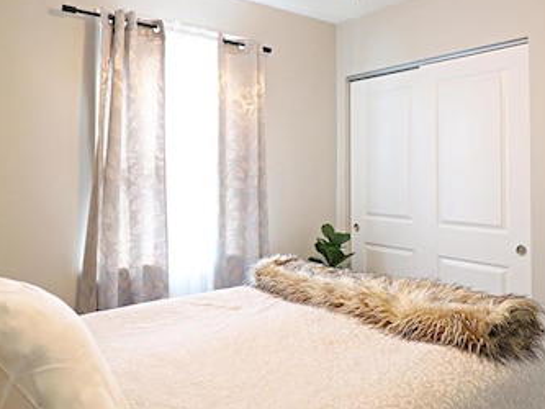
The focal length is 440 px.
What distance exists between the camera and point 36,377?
0.64 meters

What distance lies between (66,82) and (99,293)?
1184mm

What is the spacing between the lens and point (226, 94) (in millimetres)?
3012

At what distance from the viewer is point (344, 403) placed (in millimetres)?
1056

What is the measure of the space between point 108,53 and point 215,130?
0.77 metres

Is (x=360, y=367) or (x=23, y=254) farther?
(x=23, y=254)

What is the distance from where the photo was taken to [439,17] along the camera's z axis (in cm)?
281

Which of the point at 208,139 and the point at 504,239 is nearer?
the point at 504,239

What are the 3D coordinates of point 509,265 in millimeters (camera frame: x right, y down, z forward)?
(1442, 369, 2538)

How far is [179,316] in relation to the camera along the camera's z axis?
1843 mm

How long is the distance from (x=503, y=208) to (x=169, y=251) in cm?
206

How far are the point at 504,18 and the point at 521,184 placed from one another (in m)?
1.00

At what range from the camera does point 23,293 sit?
0.78m

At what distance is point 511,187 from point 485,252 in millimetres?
452

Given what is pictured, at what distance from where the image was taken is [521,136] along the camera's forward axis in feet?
7.96

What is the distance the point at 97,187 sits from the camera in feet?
8.61

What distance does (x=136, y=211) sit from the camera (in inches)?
106

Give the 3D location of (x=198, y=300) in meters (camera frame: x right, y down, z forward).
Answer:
(-0.30, 0.40, 2.02)

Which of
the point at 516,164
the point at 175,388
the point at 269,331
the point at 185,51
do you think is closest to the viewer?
the point at 175,388

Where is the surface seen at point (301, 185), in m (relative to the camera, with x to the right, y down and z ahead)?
(0.25, -0.16, 3.50)

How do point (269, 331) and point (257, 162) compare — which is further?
point (257, 162)

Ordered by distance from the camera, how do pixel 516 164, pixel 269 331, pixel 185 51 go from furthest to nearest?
pixel 185 51, pixel 516 164, pixel 269 331

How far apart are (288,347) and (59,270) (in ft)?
5.56
